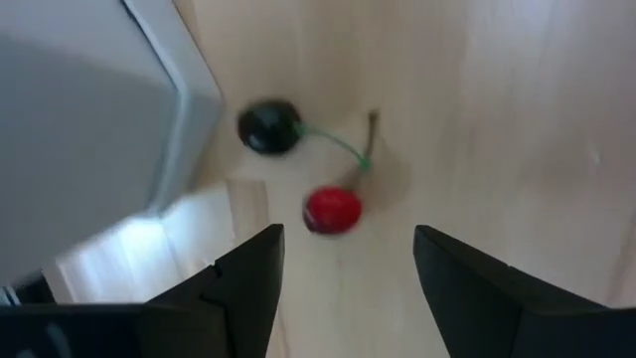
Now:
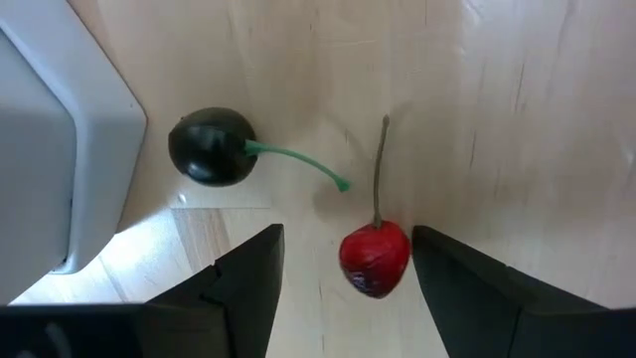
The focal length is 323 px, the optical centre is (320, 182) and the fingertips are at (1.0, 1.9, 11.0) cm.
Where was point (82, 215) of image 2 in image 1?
[170, 171]
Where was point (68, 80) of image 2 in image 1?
[176, 60]
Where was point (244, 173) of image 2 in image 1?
[290, 145]
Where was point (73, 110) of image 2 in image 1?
[179, 87]
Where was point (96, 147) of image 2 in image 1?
[189, 116]
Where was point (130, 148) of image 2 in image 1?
[208, 122]
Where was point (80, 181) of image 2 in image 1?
[175, 142]
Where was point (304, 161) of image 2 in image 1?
[337, 143]
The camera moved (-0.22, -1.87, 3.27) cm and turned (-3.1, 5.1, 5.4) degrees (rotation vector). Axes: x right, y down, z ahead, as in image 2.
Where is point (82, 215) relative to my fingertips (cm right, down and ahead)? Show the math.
In image 1: (170, 171)
Lens distortion: small
Corrected for the turn = (170, 171) rotated by (3.1, -5.1, -5.4) degrees = (132, 169)
Shift in x = 132 − 82 = 50 px
Pixels from centre = 132 − 320 = -188 px
Depth = (focal length × move right − pixels from centre × move ahead) / shift = (323 × (-0.22) − (-188) × 3.27) / 50 = (-71.06 − (-614.76)) / 50 = 543.7 / 50 = 10.9 cm
Right of the camera = (x − centre x) × depth / focal length = (82 − 320) × 10.9 / 323 = -8.0 cm
Down from the camera = (y − centre y) × depth / focal length = (215 − 182) × 10.9 / 323 = 1.1 cm
Offset = (right, down, depth) − fingertips = (-8.0, 1.1, 10.9) − (1.0, 1.9, 11.0) = (-9.0, -0.8, -0.1) cm
Between the fingers? no
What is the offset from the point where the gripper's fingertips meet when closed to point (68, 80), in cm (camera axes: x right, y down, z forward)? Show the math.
In image 1: (176, 60)
Lens distortion: small
Corrected for the turn = (176, 60) rotated by (3.1, -5.1, -5.4) degrees = (124, 50)
Shift in x = 124 − 68 = 56 px
Pixels from centre = 124 − 320 = -196 px
Depth = (focal length × move right − pixels from centre × move ahead) / shift = (323 × (-0.22) − (-196) × 3.27) / 56 = (-71.06 − (-640.92)) / 56 = 569.86 / 56 = 10.2 cm
Right of the camera ≈ -8.1 cm
Down from the camera ≈ -3.3 cm
Offset = (right, down, depth) − fingertips = (-8.1, -3.3, 10.2) − (1.0, 1.9, 11.0) = (-9.1, -5.2, -0.8) cm
Between the fingers? no
